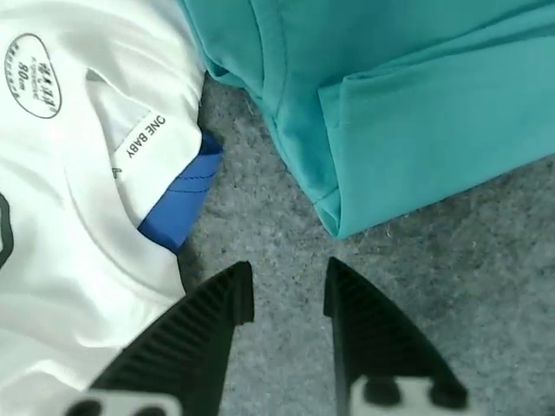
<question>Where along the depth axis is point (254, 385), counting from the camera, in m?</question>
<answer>0.240</answer>
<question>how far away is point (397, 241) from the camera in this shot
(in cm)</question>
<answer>20.0</answer>
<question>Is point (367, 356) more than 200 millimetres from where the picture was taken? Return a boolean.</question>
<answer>false</answer>
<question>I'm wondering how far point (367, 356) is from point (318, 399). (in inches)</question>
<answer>7.1</answer>
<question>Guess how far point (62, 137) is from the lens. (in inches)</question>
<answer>6.1</answer>
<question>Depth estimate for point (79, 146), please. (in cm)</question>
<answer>15.6</answer>
